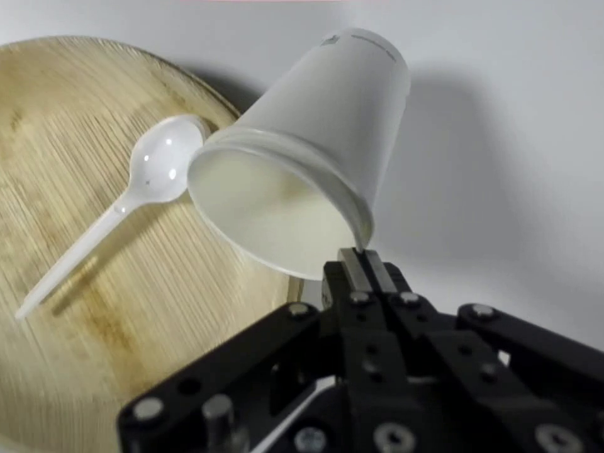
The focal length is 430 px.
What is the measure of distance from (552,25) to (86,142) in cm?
27.2

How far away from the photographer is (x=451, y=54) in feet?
0.832

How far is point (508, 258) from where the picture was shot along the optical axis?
0.264 metres

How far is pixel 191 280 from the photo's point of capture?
26.2cm

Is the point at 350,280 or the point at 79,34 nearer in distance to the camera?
the point at 350,280

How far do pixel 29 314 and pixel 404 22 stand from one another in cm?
29.2

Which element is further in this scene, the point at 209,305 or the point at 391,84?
the point at 209,305

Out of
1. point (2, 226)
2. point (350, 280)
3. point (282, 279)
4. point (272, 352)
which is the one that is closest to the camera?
point (272, 352)

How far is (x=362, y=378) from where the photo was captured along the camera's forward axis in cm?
8.6

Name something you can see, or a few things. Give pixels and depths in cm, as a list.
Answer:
- white plastic spoon (95,235): 25.3 cm
- white paper cup (343,107): 17.2 cm

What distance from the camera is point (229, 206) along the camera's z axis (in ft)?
0.641

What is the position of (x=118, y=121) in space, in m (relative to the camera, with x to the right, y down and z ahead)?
(-0.106, -0.061, 0.243)

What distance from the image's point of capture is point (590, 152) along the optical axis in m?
0.254

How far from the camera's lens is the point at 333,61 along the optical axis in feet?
0.630

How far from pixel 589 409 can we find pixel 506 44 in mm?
214

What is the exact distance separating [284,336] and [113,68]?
189 mm

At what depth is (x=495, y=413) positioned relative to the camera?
0.254ft

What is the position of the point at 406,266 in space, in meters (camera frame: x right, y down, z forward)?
(0.064, 0.025, 0.270)
